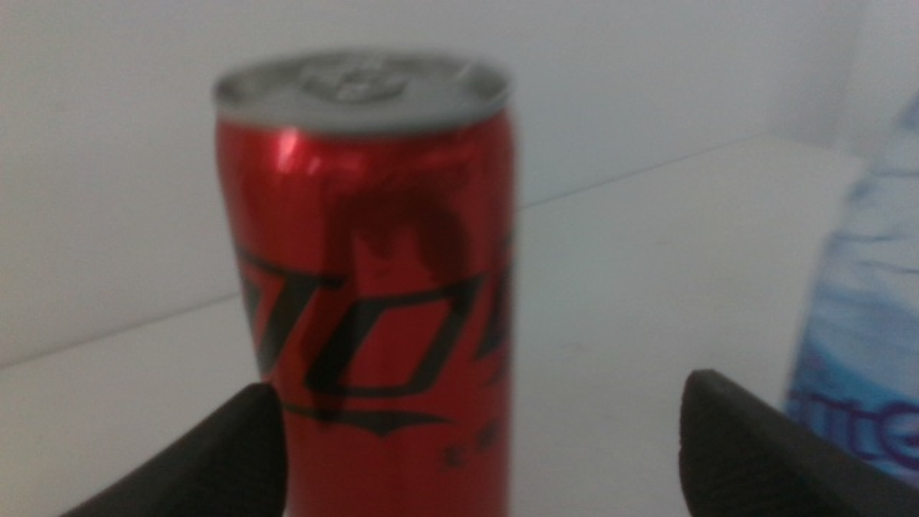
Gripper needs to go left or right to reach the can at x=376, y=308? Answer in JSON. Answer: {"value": "left"}
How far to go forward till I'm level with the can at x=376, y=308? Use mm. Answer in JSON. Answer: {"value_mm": 122}
